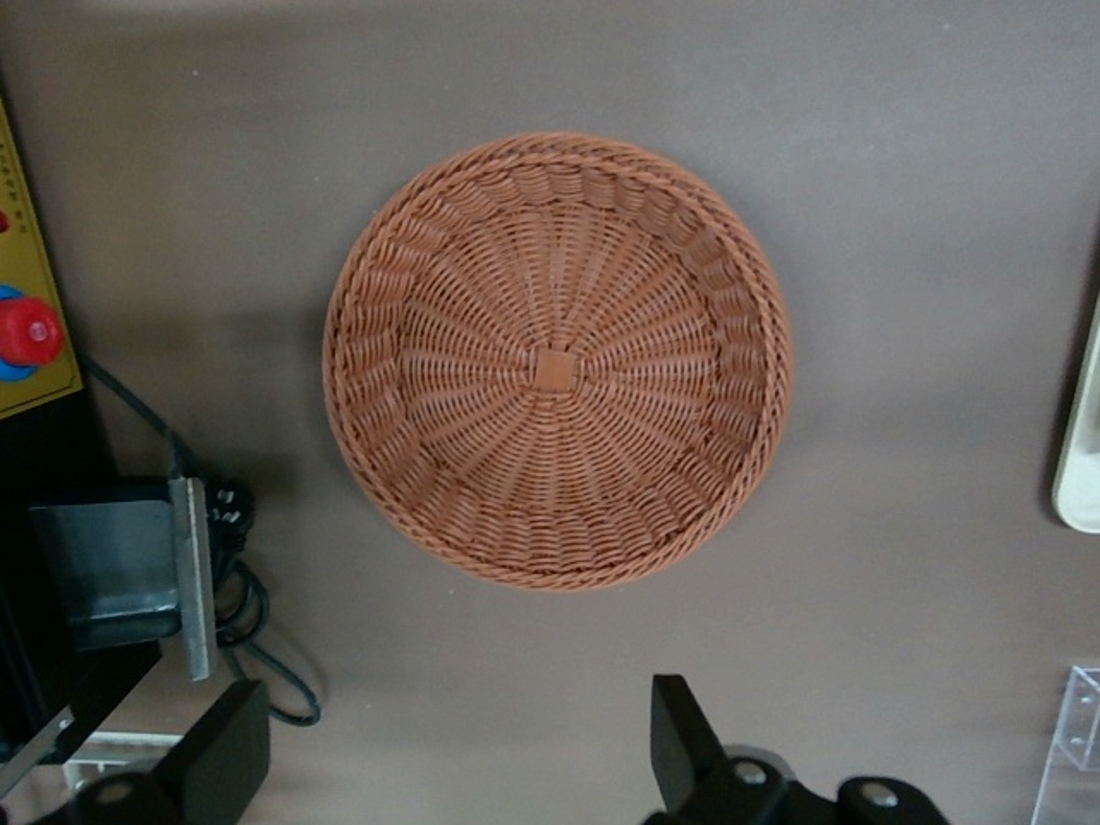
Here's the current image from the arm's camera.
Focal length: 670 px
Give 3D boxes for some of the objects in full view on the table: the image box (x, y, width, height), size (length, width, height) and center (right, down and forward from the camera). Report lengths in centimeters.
brown wicker basket: [323, 134, 469, 456]; [28.2, 28.0, 5.8]; [0.6, -2.5, 44.1] cm

